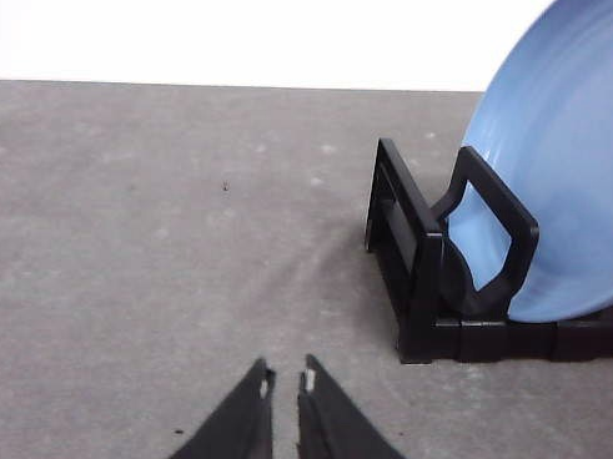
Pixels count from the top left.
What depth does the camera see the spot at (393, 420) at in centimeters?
Approximately 26.7 cm.
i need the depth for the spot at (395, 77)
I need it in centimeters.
Approximately 74.2 cm.
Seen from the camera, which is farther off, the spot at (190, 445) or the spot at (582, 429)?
The spot at (582, 429).
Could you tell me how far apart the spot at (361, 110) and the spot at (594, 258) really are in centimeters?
Approximately 40.2 cm.
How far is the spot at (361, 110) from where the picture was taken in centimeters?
Approximately 66.0 cm.
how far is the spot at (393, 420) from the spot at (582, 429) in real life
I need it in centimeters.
Approximately 8.8 cm.
